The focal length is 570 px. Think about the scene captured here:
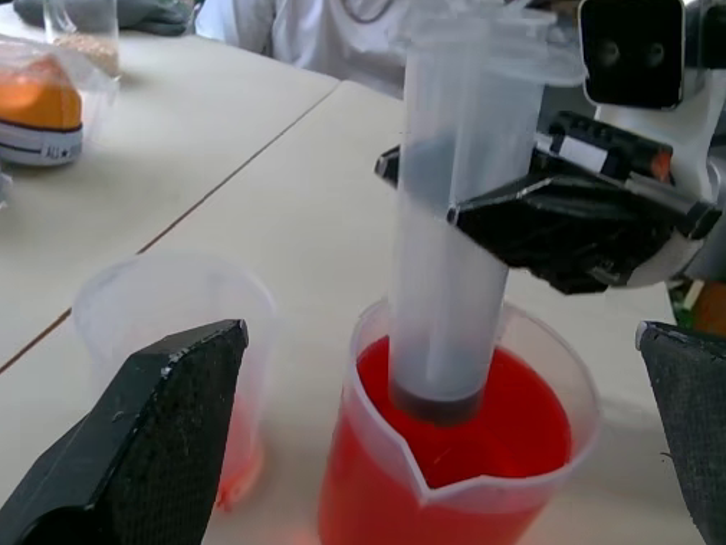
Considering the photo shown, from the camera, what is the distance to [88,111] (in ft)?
1.417

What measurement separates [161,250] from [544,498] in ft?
0.951

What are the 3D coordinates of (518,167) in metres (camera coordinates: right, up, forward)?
(0.043, 0.029, 0.157)

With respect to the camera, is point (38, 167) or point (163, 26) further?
point (163, 26)

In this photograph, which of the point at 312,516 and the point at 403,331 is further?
the point at 312,516

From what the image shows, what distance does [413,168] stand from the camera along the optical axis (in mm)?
161

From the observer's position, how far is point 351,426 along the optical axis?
17.8 centimetres

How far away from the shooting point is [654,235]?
0.164m

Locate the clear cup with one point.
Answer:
[184,295]

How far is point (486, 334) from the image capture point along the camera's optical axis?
19.1 centimetres

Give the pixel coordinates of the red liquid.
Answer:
(503, 430)

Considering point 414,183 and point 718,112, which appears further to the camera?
point 718,112

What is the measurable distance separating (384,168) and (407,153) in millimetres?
23

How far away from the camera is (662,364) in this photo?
0.093 meters

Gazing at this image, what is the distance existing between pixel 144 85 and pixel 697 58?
521 millimetres

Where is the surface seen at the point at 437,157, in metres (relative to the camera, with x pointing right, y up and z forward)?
(0.021, 0.031, 0.157)

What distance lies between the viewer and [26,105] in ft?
1.270

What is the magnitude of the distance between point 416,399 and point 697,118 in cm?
14.2

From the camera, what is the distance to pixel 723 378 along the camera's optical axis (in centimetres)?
7.4
